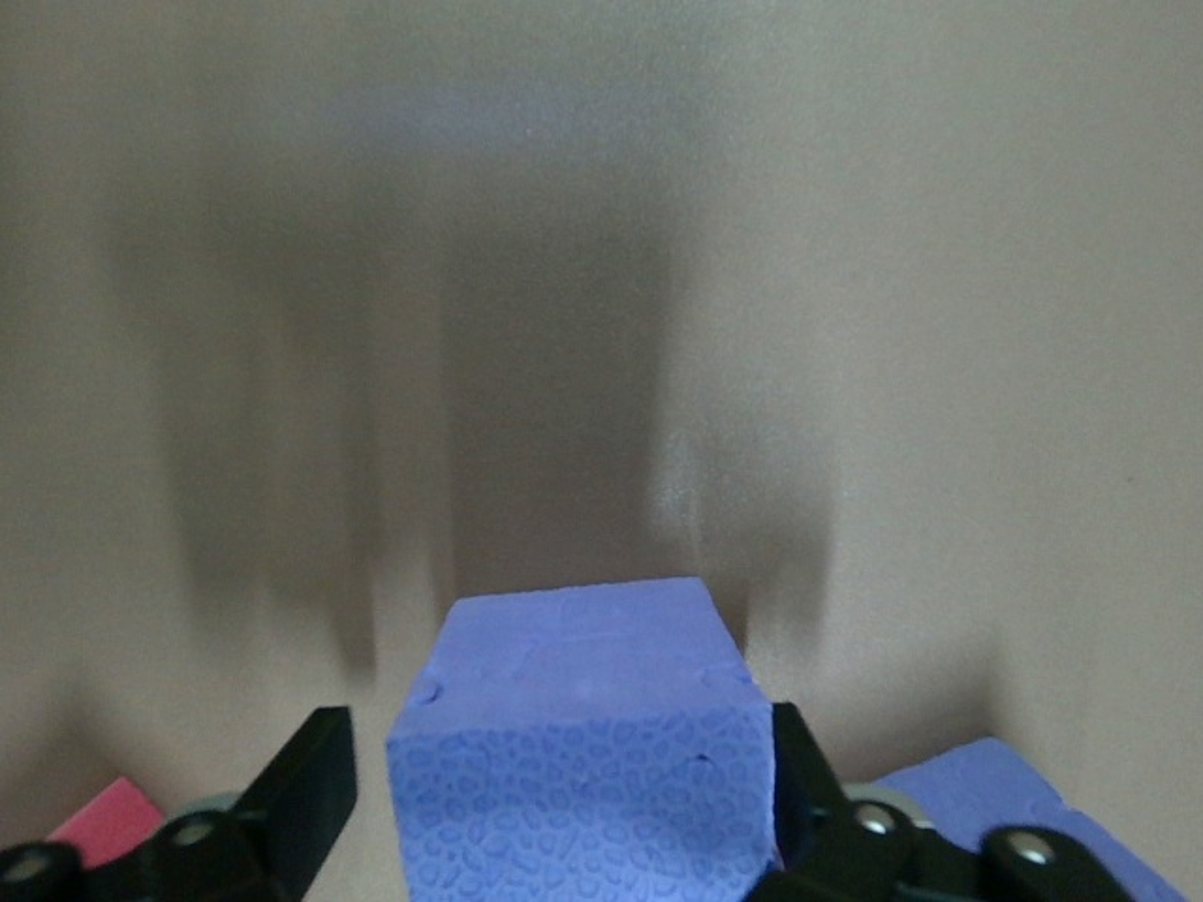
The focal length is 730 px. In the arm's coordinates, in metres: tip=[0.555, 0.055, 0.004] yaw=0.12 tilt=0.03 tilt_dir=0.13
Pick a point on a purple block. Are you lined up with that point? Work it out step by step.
Purple block: pixel (583, 733)
Spot straight below the gripper: (558, 718)
Gap right in the picture ~ 0.005 m
Gap up in the picture ~ 0.024 m (as if seen from straight overhead; perspective puts the point's pixel below the landing spot)
Picture right, in the arm's axes = (cos(yaw), sin(yaw)) = (cos(0.12), sin(0.12)) = (0.993, 0.120)
Picture up, in the arm's axes = (-sin(yaw), cos(yaw)) = (-0.120, 0.993)
Move = gap right * picture right + gap up * picture up = 0.005 * (0.993, 0.120) + 0.024 * (-0.120, 0.993) = (0.002, 0.024) m
New position = tip + move = (0.555, 0.055) + (0.002, 0.024) = (0.557, 0.079) m
Length of the move = sqrt(0.002**2 + 0.024**2) = 0.024 m
Lined up (within 0.02 m)? 0.024 >= 0.02, so no
